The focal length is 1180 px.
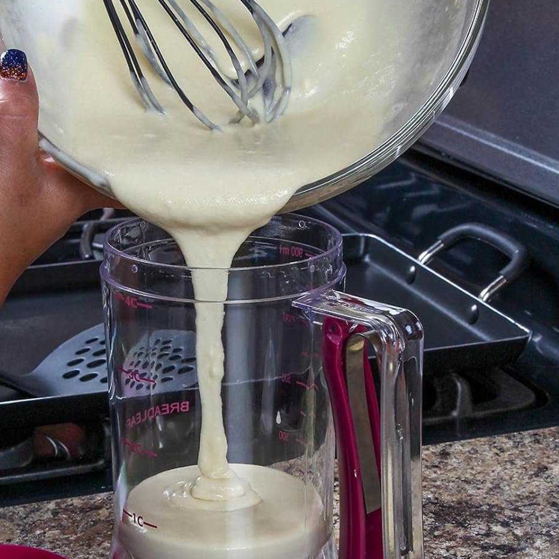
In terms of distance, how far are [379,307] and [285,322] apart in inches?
2.0

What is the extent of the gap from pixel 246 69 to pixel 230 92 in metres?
0.04

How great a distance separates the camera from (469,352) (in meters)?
0.91

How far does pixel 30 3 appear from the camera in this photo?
24.5 inches

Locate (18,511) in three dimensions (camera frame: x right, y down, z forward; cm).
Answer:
(-16, 15, 74)

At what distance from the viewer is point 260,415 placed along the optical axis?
1.95 feet

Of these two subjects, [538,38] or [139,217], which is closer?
[139,217]

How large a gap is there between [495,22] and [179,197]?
0.54m

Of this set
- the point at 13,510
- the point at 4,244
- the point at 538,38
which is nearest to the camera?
the point at 4,244

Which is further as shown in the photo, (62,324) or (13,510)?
(62,324)

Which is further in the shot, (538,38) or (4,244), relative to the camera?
(538,38)

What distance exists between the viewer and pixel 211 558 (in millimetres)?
575

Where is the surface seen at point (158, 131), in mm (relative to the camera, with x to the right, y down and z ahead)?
(-64, -78, 619)

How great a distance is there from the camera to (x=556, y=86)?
986 millimetres

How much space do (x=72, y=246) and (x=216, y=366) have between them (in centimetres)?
75

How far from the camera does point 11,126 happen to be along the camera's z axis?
57 centimetres

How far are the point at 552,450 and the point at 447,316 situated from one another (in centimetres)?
23

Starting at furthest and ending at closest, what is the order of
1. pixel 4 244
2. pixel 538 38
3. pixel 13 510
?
pixel 538 38 → pixel 13 510 → pixel 4 244

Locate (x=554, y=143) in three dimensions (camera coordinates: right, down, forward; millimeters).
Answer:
(230, -114, 990)

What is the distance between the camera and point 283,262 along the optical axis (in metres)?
0.64

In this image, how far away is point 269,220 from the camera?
24.2 inches

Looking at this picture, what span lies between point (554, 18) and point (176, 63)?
1.50ft

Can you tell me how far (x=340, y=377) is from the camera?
565 mm
